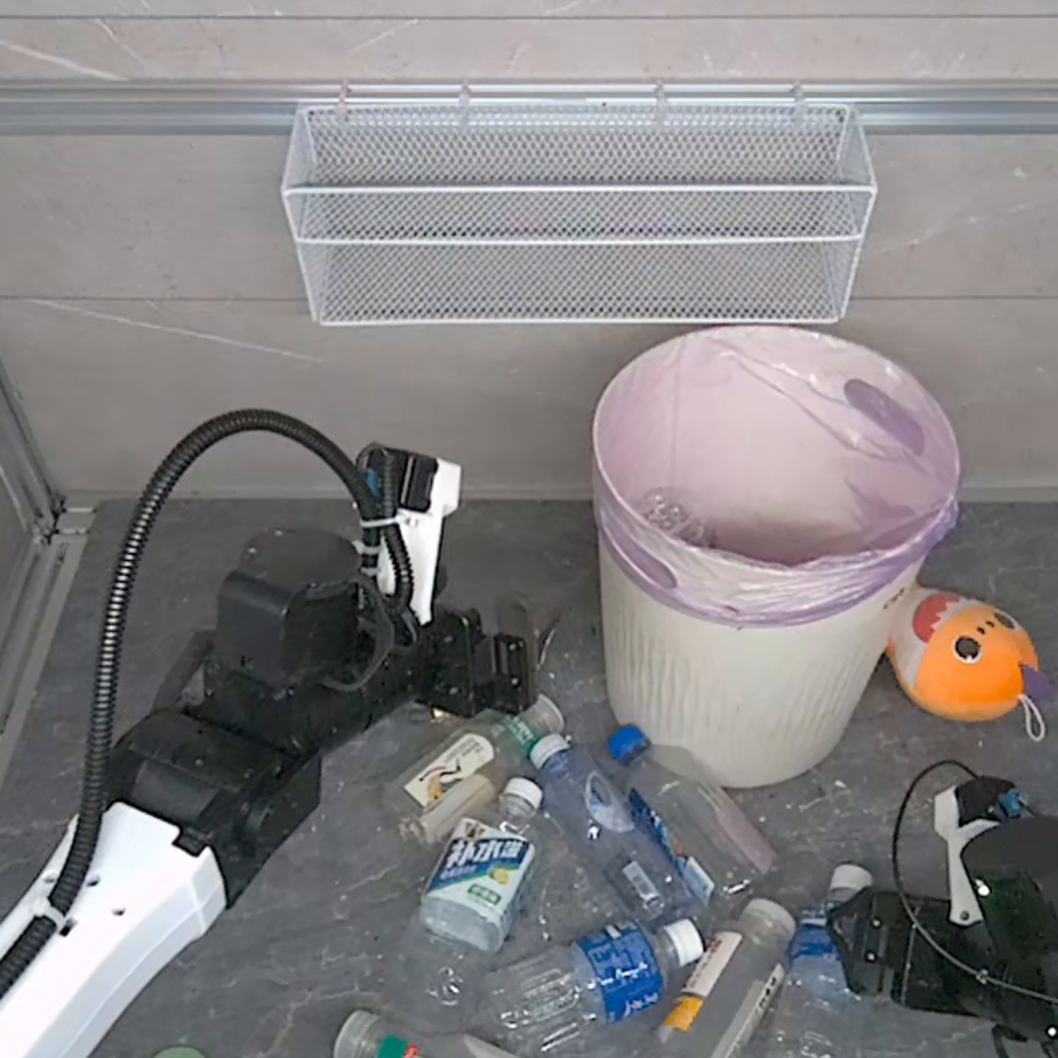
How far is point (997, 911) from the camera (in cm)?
65.2
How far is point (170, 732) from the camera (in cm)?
55.3
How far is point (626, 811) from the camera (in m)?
0.97
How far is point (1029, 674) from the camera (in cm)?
99.7
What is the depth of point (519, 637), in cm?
65.8
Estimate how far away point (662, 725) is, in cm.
97.7
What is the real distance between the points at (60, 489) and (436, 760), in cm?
57.1
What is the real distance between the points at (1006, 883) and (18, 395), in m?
0.99
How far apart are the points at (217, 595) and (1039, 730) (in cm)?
73.3
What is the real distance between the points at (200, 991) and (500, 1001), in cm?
23.9
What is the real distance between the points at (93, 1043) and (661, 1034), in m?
0.48
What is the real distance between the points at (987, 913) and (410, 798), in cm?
45.1
